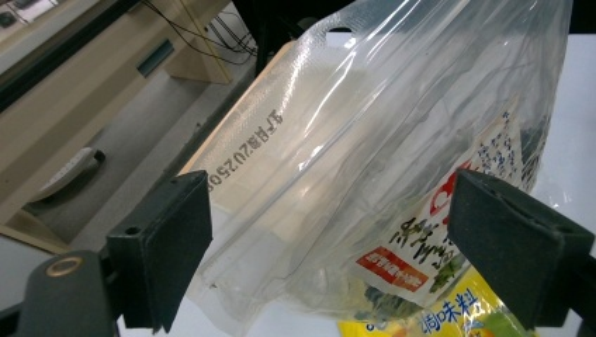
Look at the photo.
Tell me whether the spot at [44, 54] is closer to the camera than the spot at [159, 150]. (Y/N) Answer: Y
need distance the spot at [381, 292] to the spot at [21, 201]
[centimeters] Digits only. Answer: 144.5
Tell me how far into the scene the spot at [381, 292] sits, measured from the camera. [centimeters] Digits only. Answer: 16.2
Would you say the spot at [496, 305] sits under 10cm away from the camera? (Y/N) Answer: N
